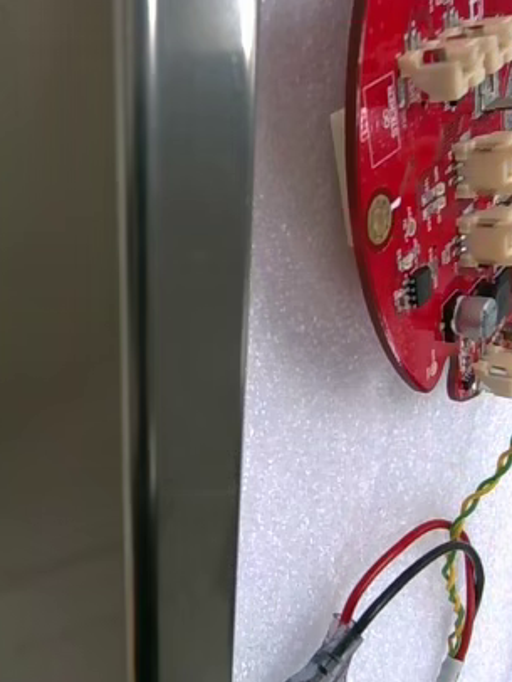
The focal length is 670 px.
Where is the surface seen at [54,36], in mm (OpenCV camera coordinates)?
(-28, -42, 92)

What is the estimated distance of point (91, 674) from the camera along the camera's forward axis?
12.1 cm

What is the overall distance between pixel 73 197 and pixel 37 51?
20 mm

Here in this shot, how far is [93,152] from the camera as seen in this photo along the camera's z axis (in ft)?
0.326

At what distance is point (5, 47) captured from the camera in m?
0.088

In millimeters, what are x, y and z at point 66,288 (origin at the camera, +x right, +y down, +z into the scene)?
(-29, -8, 101)

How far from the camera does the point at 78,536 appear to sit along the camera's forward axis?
11.2 cm

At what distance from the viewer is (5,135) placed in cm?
9.0

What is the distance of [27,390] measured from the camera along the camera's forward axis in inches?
3.95

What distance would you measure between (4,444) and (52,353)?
1.6 cm

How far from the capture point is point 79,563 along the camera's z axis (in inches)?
4.47

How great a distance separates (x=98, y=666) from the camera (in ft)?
0.400

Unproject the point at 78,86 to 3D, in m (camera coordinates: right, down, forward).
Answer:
(-0.026, -0.036, 0.096)

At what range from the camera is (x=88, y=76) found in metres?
0.097

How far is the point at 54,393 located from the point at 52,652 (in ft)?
0.164
